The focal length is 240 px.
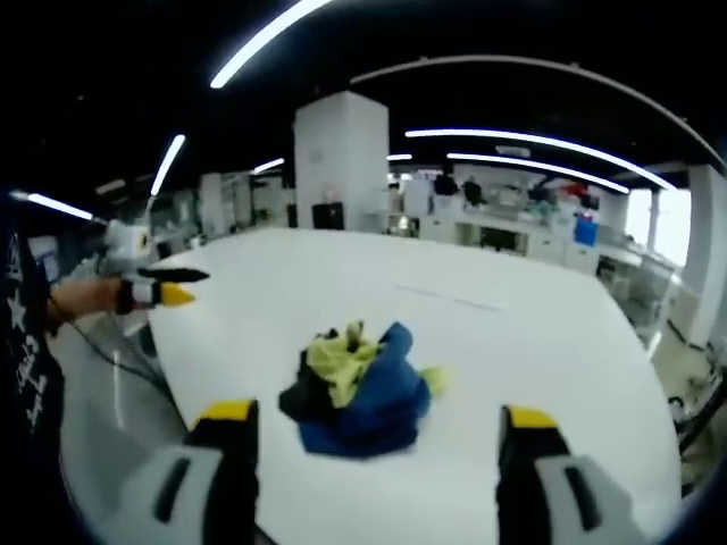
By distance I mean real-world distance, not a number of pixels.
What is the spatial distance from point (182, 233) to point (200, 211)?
0.713m

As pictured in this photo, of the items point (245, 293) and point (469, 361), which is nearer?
point (469, 361)

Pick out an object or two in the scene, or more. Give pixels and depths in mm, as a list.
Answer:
- white table (545, 341): 386 mm
- garment (362, 388): 240 mm

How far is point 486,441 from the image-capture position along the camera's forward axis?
217 mm

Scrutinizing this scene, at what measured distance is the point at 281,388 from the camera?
0.995 ft

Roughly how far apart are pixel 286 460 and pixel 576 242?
8.565 feet

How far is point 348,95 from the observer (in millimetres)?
2267

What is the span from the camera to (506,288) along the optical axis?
63.1 cm

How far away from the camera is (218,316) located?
49.0 cm

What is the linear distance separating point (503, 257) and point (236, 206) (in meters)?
6.322

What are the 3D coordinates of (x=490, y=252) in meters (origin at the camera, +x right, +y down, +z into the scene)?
(0.555, -0.196, 1.032)

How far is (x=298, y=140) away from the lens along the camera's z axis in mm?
2817

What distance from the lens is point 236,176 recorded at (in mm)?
4912

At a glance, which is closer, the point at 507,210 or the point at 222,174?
the point at 507,210

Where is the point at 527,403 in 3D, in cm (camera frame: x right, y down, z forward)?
(21.5, 15.5, 25.7)

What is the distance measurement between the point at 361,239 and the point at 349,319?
0.852 meters

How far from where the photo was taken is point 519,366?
33.1 cm

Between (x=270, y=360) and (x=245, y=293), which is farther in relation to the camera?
(x=245, y=293)
